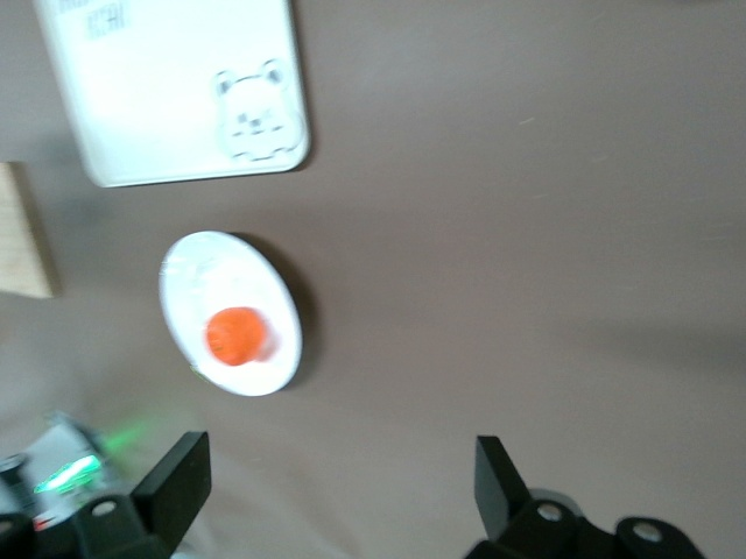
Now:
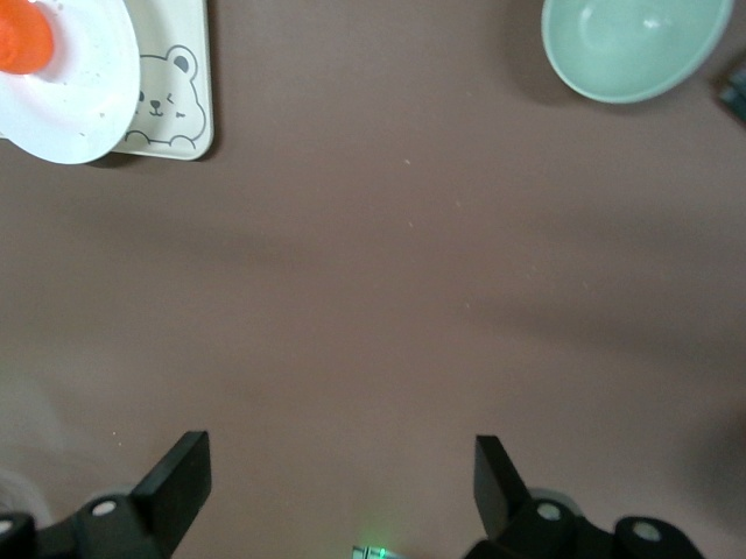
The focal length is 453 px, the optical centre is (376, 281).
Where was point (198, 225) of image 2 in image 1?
[304, 238]
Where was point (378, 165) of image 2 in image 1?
[485, 137]
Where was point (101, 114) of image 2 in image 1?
[211, 144]
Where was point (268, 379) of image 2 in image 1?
[389, 399]
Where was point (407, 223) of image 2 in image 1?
[528, 198]
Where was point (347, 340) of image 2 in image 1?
[472, 349]
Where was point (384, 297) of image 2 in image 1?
[510, 293]
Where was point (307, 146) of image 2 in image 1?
[403, 132]
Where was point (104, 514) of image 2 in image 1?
on the gripper
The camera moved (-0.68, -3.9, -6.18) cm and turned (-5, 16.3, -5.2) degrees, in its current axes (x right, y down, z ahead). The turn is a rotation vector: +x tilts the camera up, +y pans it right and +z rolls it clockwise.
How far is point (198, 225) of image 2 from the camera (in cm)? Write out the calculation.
Match in image 1: (304, 238)
Lens distortion: small
Corrected for the turn = (304, 238) rotated by (5, -16.3, 5.2) degrees = (166, 178)
Disparity in y = 178 - 225 = -47 px
Pixels from centre = 178 - 281 = -103 px
Depth = (focal length * move down - pixels from centre * move ahead) / disparity = (453 * (-3.9) - (-103) * (-6.18)) / (-47) = (-1766.7 - 636.54) / (-47) = -2403.24 / (-47) = 51.1 cm
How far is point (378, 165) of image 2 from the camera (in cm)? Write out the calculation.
Match in image 1: (485, 137)
Lens distortion: small
Corrected for the turn = (485, 137) rotated by (5, -16.3, 5.2) degrees = (370, 102)
Disparity in y = 102 - 165 = -63 px
Pixels from centre = 102 - 281 = -179 px
Depth = (focal length * move down - pixels from centre * move ahead) / disparity = (453 * (-3.9) - (-179) * (-6.18)) / (-63) = (-1766.7 - 1106.22) / (-63) = -2872.92 / (-63) = 45.6 cm
